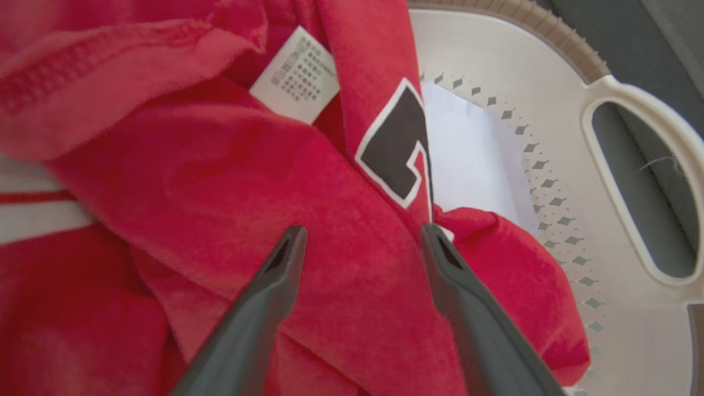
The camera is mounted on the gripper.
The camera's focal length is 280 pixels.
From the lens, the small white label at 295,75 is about 109 mm away.
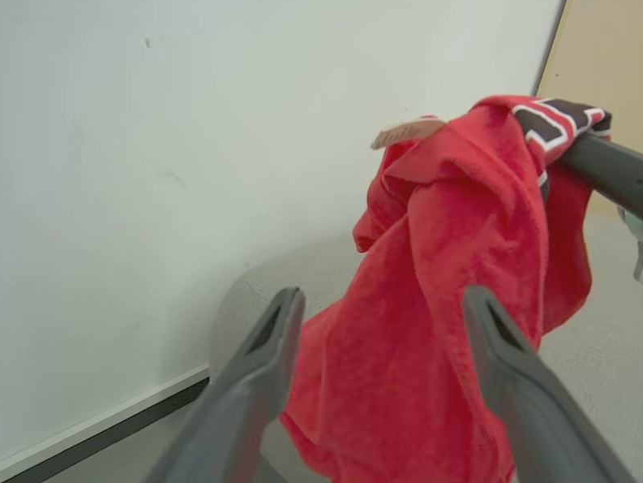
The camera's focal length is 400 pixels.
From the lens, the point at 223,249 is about 709 mm away.
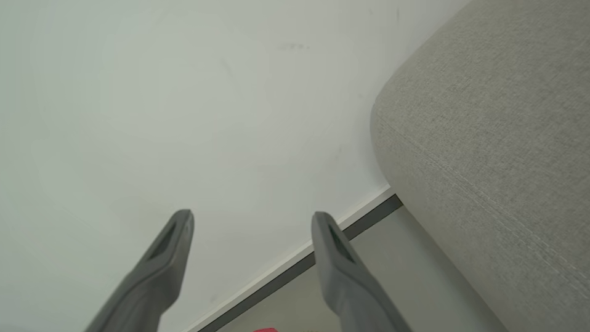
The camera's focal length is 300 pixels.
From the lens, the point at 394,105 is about 402 mm away.
